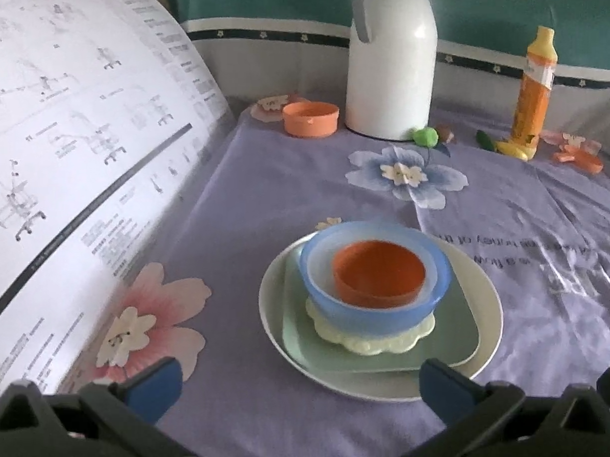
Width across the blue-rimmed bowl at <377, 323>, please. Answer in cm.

10.0 cm

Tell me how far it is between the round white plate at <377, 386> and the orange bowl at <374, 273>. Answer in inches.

3.4 in

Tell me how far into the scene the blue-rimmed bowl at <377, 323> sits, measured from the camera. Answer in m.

0.223 m

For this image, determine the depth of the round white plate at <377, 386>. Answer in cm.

22.1 cm

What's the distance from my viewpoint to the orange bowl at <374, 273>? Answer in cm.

27.2 cm

